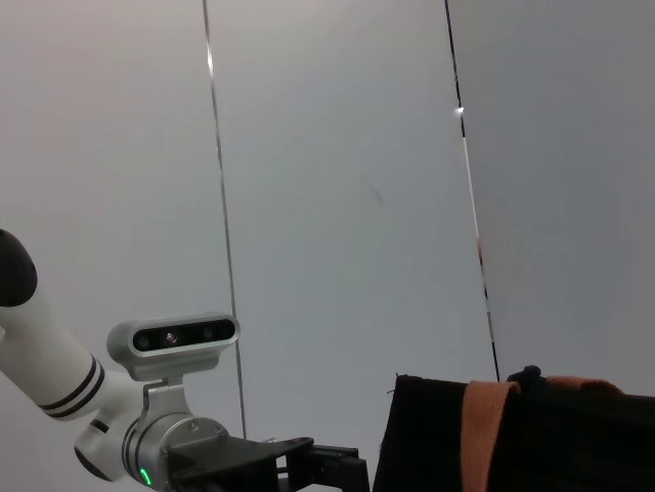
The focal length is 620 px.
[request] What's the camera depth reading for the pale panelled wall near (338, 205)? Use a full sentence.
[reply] The estimated depth of the pale panelled wall near (338, 205) from the camera is 921 mm.
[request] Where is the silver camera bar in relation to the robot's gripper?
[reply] The camera bar is mounted above the gripper.
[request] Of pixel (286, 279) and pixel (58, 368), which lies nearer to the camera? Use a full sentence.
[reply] For pixel (286, 279) versus pixel (58, 368), closer to the camera is pixel (58, 368).
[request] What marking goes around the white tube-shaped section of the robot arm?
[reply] Dark parallel bands
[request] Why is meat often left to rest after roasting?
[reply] Resting helps the meat keep its juices when it is cut.
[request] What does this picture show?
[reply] A white robot arm with a camera and a black gripper is beside a black fabric item with an orange-brown strip, in front of a pale panelled wall.
